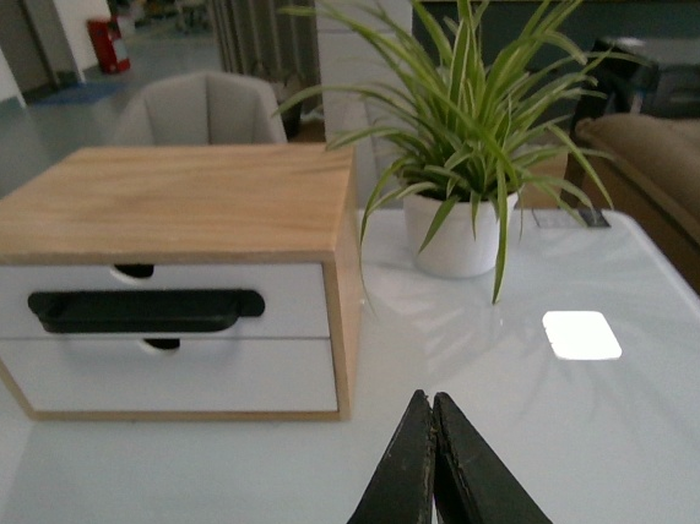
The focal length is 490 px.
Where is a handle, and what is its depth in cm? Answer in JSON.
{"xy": [144, 311], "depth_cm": 40.8}
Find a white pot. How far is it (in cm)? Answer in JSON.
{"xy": [455, 254], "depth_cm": 70.7}
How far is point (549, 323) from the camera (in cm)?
66.3
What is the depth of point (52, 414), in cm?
50.9
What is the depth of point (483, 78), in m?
0.612
